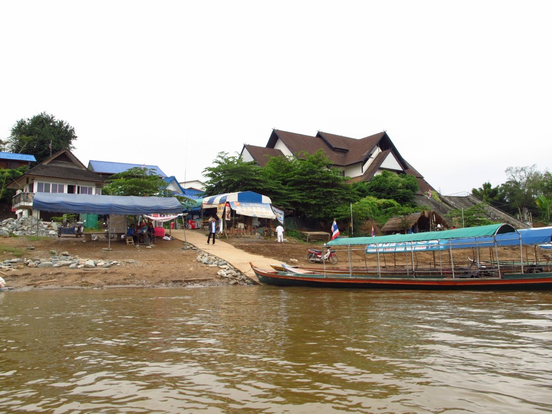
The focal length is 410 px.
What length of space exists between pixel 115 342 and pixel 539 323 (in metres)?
7.17

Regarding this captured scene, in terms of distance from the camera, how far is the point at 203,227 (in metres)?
28.2

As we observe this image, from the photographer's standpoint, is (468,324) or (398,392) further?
(468,324)

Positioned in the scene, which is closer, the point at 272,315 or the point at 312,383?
the point at 312,383

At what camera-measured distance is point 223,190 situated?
28438 mm

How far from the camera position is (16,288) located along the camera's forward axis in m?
13.1

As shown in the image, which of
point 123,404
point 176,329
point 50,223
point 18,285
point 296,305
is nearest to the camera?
point 123,404

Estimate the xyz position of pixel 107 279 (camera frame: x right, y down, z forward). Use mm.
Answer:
(-5987, 2577, 14492)

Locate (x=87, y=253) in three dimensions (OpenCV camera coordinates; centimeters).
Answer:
(-819, 202, 1767)

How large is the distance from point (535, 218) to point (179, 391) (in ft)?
154

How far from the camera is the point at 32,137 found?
141 feet

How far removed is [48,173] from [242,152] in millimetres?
16113

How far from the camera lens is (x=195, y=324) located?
25.1ft

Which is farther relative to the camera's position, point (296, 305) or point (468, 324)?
point (296, 305)

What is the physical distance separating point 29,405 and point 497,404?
428cm

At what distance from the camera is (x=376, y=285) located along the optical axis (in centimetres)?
1400

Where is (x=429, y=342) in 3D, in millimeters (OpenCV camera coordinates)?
(2245, 1985, 5969)

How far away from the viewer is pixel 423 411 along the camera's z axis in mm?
3531

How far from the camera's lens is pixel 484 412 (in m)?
3.51

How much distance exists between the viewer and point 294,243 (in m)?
24.0

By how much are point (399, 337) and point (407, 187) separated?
96.0 feet

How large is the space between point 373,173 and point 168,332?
30.6 metres

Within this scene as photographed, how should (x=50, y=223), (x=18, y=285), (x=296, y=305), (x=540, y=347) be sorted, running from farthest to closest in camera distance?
(x=50, y=223), (x=18, y=285), (x=296, y=305), (x=540, y=347)
